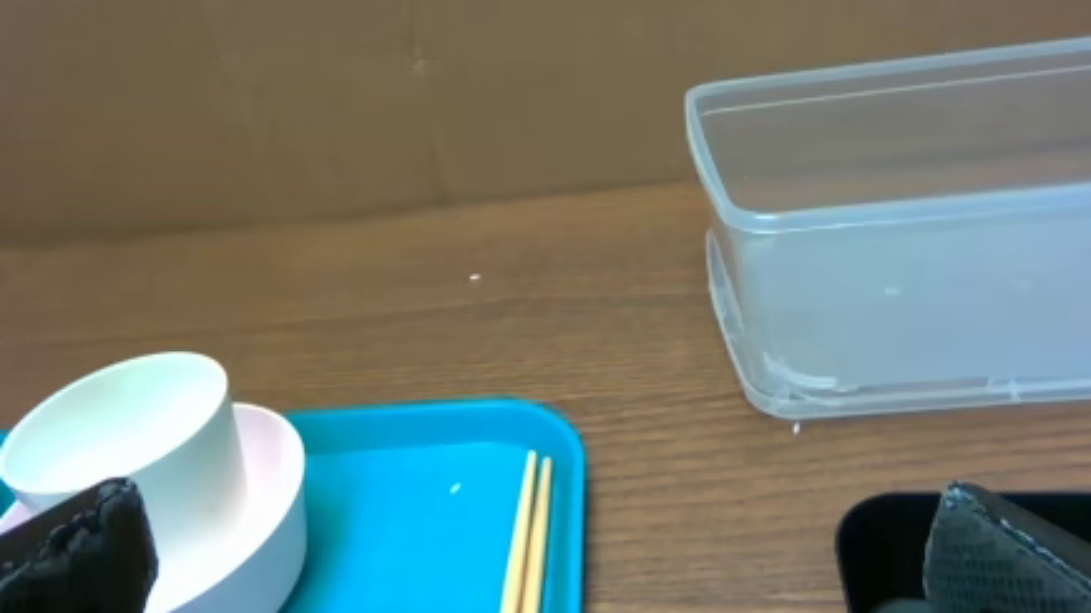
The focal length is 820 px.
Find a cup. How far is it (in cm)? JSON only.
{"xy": [137, 425], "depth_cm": 28.4}
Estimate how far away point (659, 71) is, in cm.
59.1
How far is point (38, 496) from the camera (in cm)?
26.1
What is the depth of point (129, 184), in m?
0.676
